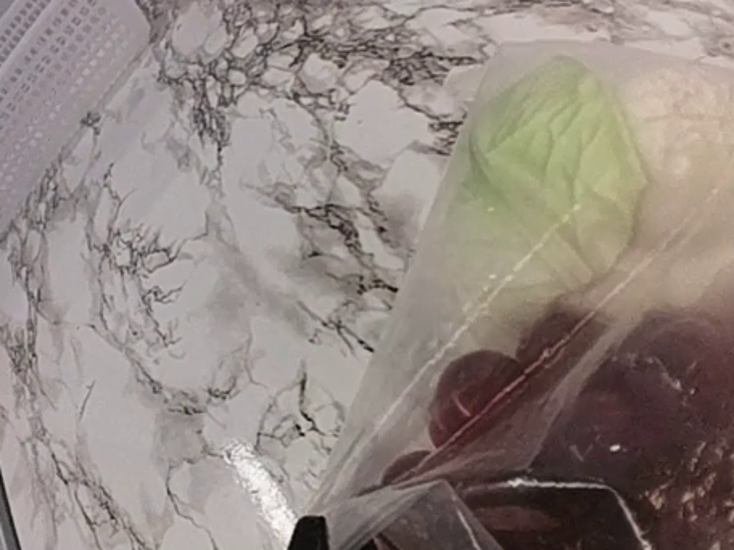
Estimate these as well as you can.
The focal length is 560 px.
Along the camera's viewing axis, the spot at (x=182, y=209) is 334 mm out.
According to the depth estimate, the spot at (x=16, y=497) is 317 mm from the camera.
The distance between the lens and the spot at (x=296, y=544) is 81 mm.
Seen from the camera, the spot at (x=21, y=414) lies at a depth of 348 mm.
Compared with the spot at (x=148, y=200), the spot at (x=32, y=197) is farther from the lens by 113 mm.
